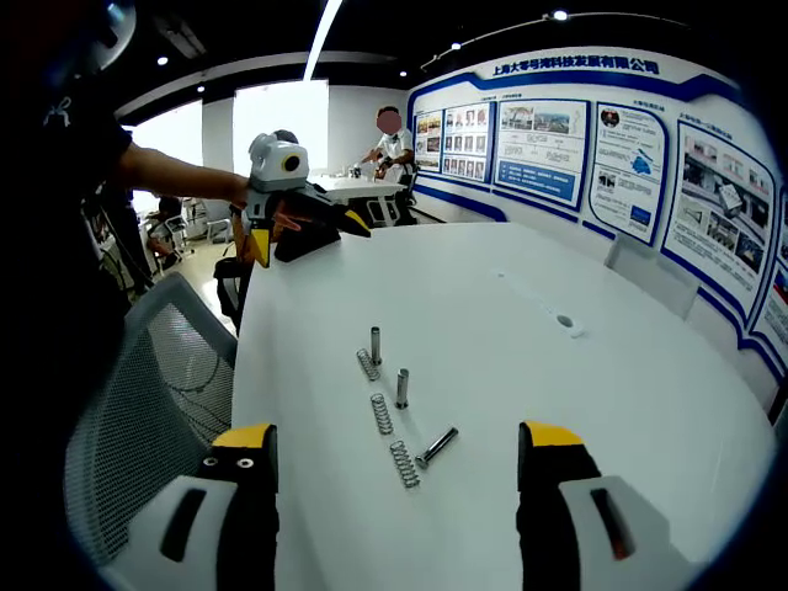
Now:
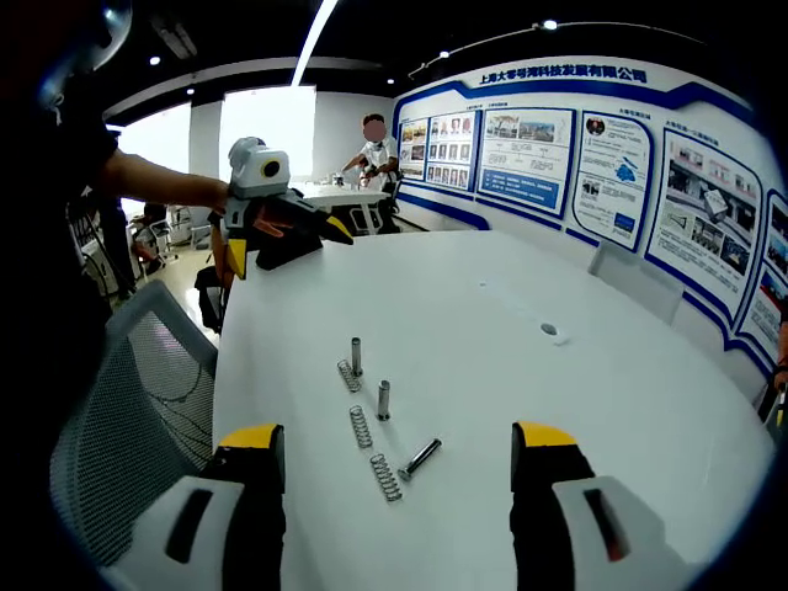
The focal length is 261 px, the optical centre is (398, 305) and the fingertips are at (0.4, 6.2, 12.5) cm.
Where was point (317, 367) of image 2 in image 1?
[336, 357]
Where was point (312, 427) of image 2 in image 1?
[330, 417]
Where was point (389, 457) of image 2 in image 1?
[408, 444]
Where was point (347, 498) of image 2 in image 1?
[366, 485]
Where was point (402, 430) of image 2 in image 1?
[419, 418]
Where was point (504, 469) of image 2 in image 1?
[511, 467]
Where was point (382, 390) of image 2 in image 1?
[401, 379]
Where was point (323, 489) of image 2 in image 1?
[341, 476]
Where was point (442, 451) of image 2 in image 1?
[458, 439]
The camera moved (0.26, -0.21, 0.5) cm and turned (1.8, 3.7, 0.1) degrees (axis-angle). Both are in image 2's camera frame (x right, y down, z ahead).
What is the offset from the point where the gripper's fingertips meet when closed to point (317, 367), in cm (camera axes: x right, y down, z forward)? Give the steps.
Match in image 1: (336, 357)
Lens distortion: small
Corrected for the turn = (336, 357) rotated by (-1.8, -3.7, -0.1) degrees = (317, 367)
Disparity in x = 317 - 317 = 0 px, too small to triangulate
Depth ~ 35.1 cm
Right of the camera ~ -11.6 cm
Down from the camera ~ 8.9 cm
Offset = (right, down, depth) - fingertips = (-11.6, 8.9, 35.1) - (0.4, 6.2, 12.5) = (-12.0, 2.7, 22.6) cm
Between the fingers? no
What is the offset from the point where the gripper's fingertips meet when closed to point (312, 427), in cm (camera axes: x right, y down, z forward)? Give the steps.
Match in image 1: (330, 417)
Lens distortion: too large to triangulate
Depth ~ 26.4 cm
Right of the camera ~ -9.9 cm
Down from the camera ~ 14.1 cm
Offset = (right, down, depth) - fingertips = (-9.9, 14.1, 26.4) - (0.4, 6.2, 12.5) = (-10.3, 7.9, 13.9) cm
Between the fingers? no
